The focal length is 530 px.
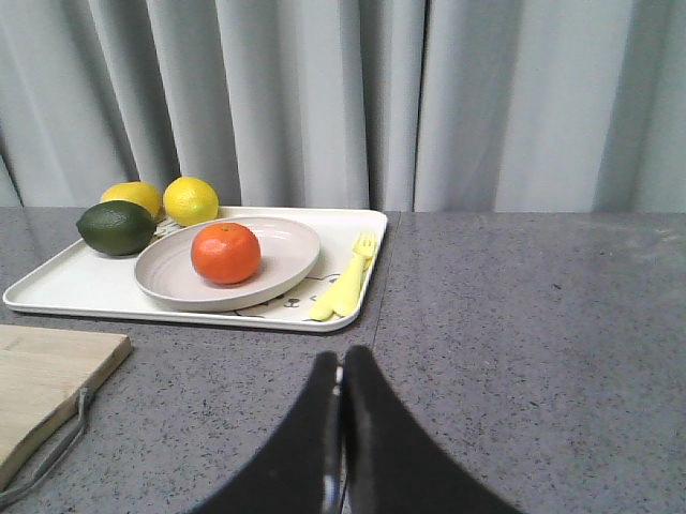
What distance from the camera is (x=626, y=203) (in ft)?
2.26

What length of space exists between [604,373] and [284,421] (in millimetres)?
389

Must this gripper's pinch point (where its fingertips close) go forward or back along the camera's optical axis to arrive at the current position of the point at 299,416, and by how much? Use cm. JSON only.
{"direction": "back", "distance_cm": 3.1}

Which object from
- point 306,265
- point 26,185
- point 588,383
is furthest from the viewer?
point 26,185

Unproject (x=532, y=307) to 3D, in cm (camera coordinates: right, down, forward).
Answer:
(17.8, 5.9, 49.0)

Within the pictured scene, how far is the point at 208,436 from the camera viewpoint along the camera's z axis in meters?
0.37

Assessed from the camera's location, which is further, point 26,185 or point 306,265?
point 26,185

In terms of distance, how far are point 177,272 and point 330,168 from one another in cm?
25.0

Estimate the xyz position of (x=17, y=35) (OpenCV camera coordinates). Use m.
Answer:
(-0.422, -0.274, 0.697)

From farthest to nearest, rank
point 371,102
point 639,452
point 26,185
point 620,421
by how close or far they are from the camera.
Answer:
point 26,185 → point 371,102 → point 620,421 → point 639,452

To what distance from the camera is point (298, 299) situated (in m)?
0.53

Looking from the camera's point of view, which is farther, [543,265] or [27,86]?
[27,86]

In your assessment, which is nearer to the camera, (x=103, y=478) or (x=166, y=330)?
(x=103, y=478)

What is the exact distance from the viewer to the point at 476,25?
0.61m

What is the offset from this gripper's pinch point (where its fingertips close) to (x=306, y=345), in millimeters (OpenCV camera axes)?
(-32, 56, 343)

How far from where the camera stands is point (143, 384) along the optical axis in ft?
1.40

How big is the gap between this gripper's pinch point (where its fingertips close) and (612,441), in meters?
0.30

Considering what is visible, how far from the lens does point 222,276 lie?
0.53 m

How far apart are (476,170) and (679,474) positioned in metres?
0.45

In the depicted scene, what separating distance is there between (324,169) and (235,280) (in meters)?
0.25

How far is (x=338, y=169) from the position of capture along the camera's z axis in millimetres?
716

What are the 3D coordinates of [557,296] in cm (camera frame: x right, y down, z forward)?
(20.8, 4.9, 50.6)

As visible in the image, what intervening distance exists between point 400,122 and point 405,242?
0.519 ft

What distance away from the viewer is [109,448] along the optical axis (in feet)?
1.21

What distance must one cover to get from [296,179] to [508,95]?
11.97 inches

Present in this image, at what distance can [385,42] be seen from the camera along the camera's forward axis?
637 mm

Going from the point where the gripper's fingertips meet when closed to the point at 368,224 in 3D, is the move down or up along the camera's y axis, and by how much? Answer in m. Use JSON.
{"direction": "up", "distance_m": 0.058}
